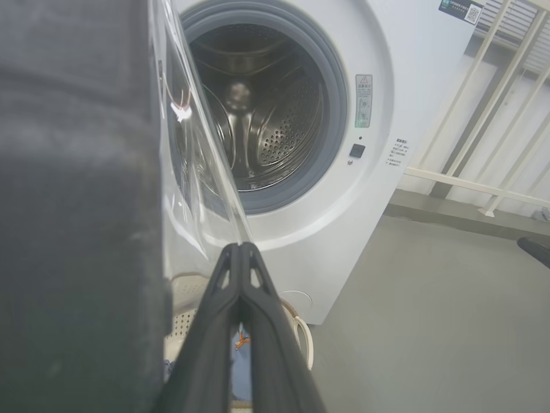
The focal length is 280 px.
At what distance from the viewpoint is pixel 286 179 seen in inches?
20.54

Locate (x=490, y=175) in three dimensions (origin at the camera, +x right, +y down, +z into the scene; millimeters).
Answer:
(1027, -150, 1424)

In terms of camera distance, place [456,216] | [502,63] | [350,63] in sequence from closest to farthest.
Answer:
[350,63]
[502,63]
[456,216]

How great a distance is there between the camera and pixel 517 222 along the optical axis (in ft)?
4.942

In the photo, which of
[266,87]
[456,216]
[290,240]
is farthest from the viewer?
[456,216]

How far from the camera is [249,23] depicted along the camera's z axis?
0.364 m

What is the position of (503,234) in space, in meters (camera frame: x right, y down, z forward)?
(1.110, 0.138, 1.461)

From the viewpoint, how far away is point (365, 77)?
16.72 inches

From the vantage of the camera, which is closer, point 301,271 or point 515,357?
point 301,271

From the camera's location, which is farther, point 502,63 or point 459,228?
point 459,228

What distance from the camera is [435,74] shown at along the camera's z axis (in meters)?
0.423

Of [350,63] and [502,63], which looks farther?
[502,63]

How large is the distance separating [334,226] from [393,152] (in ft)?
0.533

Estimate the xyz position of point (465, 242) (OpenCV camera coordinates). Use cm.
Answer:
(84.7, 16.3, 133.7)

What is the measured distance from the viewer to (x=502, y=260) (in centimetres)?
126.5

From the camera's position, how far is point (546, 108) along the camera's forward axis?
4.105ft

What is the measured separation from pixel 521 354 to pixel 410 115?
808 mm

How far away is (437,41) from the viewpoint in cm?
40.0

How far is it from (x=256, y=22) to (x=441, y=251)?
46.50 inches

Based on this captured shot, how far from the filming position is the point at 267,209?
0.528m

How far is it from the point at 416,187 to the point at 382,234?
0.485 m

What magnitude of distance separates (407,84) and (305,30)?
16.8 centimetres

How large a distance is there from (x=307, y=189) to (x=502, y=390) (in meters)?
0.691
